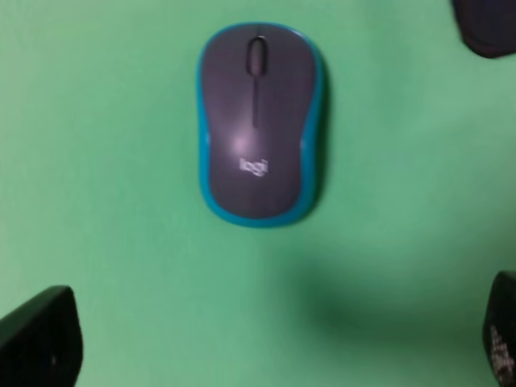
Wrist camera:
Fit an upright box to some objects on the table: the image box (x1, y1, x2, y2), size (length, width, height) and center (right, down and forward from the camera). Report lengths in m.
black blue computer mouse: [197, 23, 323, 227], [0.093, 0.055, 0.039], [0.001, -0.032, 0.234] m

